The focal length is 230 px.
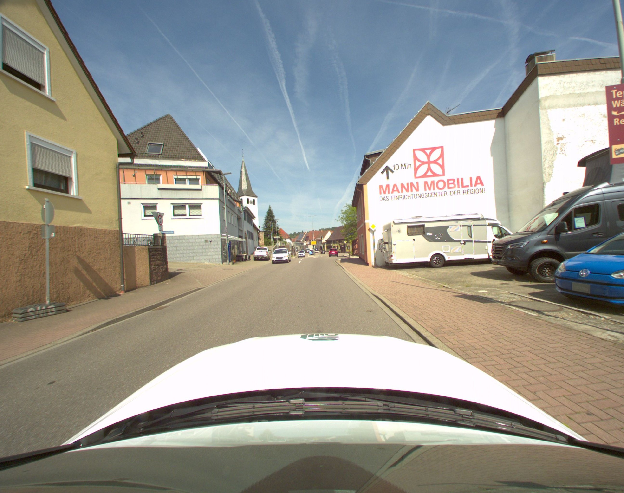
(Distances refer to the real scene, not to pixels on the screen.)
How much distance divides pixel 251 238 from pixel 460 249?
37096mm

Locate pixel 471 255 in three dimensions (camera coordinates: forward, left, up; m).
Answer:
(12.92, -8.58, -0.57)

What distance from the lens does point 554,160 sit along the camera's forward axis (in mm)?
3726

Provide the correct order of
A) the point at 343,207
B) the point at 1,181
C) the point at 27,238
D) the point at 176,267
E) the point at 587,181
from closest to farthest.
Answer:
the point at 1,181
the point at 27,238
the point at 587,181
the point at 176,267
the point at 343,207

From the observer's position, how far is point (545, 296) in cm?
549

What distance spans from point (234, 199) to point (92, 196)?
21487mm

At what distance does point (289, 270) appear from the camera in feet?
50.4

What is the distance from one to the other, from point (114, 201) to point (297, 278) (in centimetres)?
781

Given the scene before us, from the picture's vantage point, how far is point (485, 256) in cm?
888

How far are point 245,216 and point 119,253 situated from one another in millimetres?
29507

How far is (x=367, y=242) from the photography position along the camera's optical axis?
15.9m

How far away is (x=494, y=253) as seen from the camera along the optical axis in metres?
8.15

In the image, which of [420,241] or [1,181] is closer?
[1,181]

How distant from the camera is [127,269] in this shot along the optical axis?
30.2ft

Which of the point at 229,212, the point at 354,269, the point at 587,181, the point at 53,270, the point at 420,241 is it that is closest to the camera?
the point at 53,270

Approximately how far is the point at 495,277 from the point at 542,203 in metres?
2.98

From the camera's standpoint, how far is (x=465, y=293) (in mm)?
5933

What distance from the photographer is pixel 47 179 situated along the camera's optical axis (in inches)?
273

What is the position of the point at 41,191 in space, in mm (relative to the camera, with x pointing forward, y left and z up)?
(6337, 7462, 1441)

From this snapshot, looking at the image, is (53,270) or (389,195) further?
(389,195)

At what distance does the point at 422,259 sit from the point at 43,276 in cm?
1501

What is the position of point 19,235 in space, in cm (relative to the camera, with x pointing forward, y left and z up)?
(586, 745, 23)

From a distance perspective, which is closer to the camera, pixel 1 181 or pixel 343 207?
pixel 1 181
